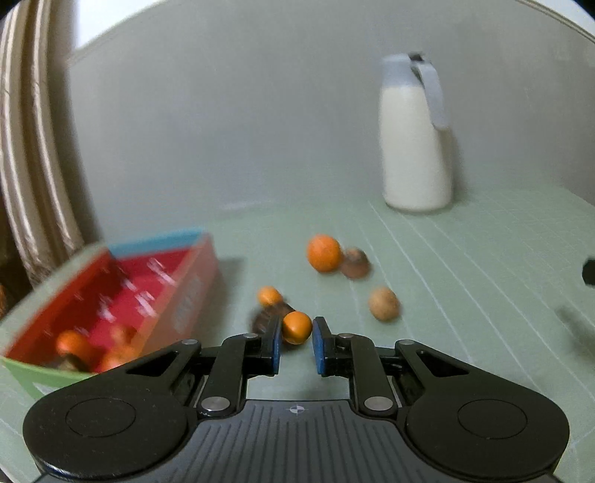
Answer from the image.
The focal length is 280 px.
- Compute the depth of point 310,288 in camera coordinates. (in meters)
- around 0.289m
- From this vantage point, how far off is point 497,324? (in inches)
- around 7.4in
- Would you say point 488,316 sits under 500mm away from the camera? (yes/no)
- yes
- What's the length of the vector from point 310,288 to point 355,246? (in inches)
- around 4.2in
